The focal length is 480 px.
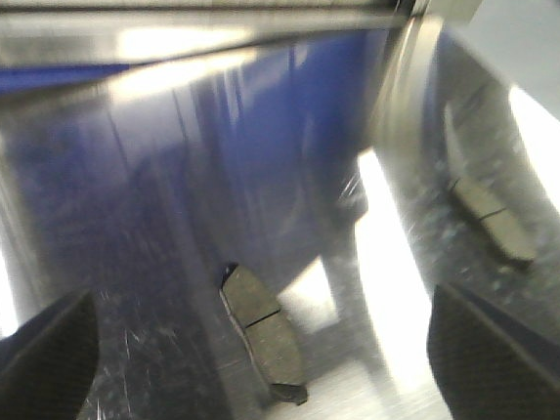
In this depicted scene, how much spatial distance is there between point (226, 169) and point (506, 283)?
0.882 feet

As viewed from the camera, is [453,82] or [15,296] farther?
[453,82]

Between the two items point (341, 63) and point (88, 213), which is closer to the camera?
point (88, 213)

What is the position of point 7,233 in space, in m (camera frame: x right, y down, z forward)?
(-0.223, 0.020, 0.391)

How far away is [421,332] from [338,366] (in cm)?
7.5

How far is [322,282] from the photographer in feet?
1.308

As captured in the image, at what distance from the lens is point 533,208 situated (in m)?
0.482

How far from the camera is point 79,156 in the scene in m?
0.450

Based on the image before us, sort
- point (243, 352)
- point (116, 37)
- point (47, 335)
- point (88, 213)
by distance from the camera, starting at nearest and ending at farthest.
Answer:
point (47, 335) < point (243, 352) < point (88, 213) < point (116, 37)

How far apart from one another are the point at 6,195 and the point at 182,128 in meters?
0.173

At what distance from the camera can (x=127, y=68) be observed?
53.9 cm

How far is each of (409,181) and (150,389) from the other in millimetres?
305

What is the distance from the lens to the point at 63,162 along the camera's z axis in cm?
44.3

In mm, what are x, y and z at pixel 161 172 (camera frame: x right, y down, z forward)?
(-111, -35, 450)

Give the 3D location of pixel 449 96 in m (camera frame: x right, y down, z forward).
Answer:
(0.201, -0.136, 0.580)

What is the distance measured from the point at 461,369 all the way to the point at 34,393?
0.276 feet

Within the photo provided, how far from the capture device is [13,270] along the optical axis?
14.63 inches

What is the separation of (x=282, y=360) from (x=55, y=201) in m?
0.238

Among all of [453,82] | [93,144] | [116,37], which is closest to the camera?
[93,144]

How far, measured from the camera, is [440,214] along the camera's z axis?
0.462m

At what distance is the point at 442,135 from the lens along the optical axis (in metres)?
0.534

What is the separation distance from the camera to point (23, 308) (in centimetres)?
35.5

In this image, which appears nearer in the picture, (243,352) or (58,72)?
(243,352)
